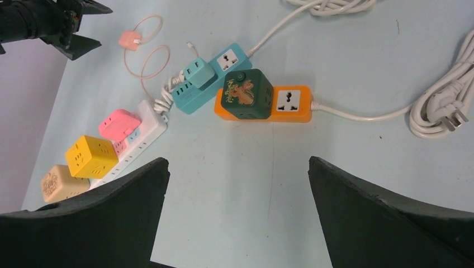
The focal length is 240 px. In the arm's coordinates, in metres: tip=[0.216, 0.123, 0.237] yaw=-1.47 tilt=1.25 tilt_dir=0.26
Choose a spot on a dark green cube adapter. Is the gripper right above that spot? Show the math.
Dark green cube adapter: pixel (247, 94)
Going straight down, the gripper lands at: (308, 192)
Error right in the picture ≈ -0.050 m
Error up in the picture ≈ 0.123 m
Picture right, in the arm's axes = (cos(yaw), sin(yaw)) = (cos(-1.47), sin(-1.47)) = (0.101, -0.995)
Picture up, in the arm's axes = (-sin(yaw), cos(yaw)) = (0.995, 0.101)
Move = error right * picture right + error up * picture up = -0.050 * (0.101, -0.995) + 0.123 * (0.995, 0.101) = (0.117, 0.062) m
Goal = tip + move = (0.216, 0.123) + (0.117, 0.062) = (0.333, 0.185) m
Length of the move = sqrt(0.117^2 + 0.062^2) = 0.132 m
Lined up (within 0.02 m)? 0.132 >= 0.02, so no
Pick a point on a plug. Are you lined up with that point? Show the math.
Plug: pixel (443, 107)
Going straight down, the gripper lands at: (308, 192)
Error right in the picture ≈ 0.167 m
Error up in the picture ≈ 0.086 m
Picture right, in the arm's axes = (cos(yaw), sin(yaw)) = (cos(-1.47), sin(-1.47)) = (0.101, -0.995)
Picture up, in the arm's axes = (-sin(yaw), cos(yaw)) = (0.995, 0.101)
Move = error right * picture right + error up * picture up = 0.167 * (0.101, -0.995) + 0.086 * (0.995, 0.101) = (0.102, -0.157) m
Goal = tip + move = (0.216, 0.123) + (0.102, -0.157) = (0.318, -0.034) m
Length of the move = sqrt(0.102^2 + (-0.157)^2) = 0.187 m
Lined up (within 0.02 m)? 0.187 >= 0.02, so no
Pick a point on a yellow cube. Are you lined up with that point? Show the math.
Yellow cube: pixel (91, 156)
Going straight down, the gripper lands at: (308, 192)
Error right in the picture ≈ -0.355 m
Error up in the picture ≈ 0.069 m
Picture right, in the arm's axes = (cos(yaw), sin(yaw)) = (cos(-1.47), sin(-1.47)) = (0.101, -0.995)
Picture up, in the arm's axes = (-sin(yaw), cos(yaw)) = (0.995, 0.101)
Move = error right * picture right + error up * picture up = -0.355 * (0.101, -0.995) + 0.069 * (0.995, 0.101) = (0.033, 0.360) m
Goal = tip + move = (0.216, 0.123) + (0.033, 0.360) = (0.249, 0.483) m
Length of the move = sqrt(0.033^2 + 0.360^2) = 0.362 m
Lined up (within 0.02 m)? 0.362 >= 0.02, so no
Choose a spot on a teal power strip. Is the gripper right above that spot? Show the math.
Teal power strip: pixel (192, 96)
Going straight down, the gripper lands at: (308, 192)
Error right in the picture ≈ -0.187 m
Error up in the picture ≈ 0.179 m
Picture right, in the arm's axes = (cos(yaw), sin(yaw)) = (cos(-1.47), sin(-1.47)) = (0.101, -0.995)
Picture up, in the arm's axes = (-sin(yaw), cos(yaw)) = (0.995, 0.101)
Move = error right * picture right + error up * picture up = -0.187 * (0.101, -0.995) + 0.179 * (0.995, 0.101) = (0.159, 0.204) m
Goal = tip + move = (0.216, 0.123) + (0.159, 0.204) = (0.375, 0.327) m
Length of the move = sqrt(0.159^2 + 0.204^2) = 0.259 m
Lined up (within 0.02 m)? 0.259 >= 0.02, so no
